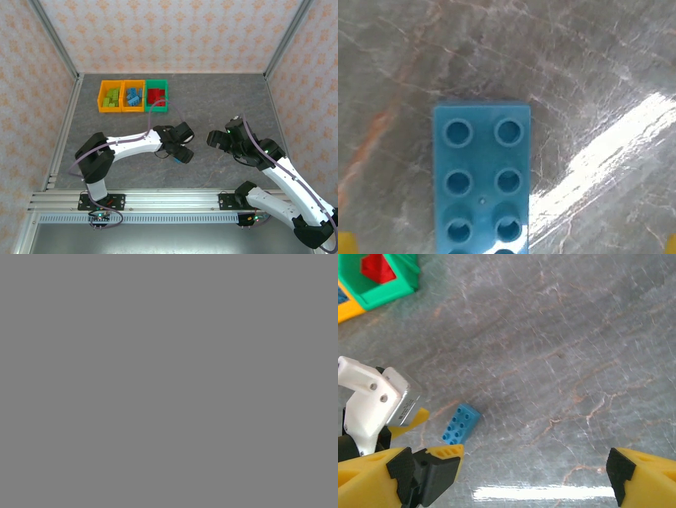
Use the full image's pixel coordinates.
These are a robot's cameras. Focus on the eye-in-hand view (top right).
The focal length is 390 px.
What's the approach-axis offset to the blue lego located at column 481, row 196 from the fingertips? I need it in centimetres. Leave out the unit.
3.3
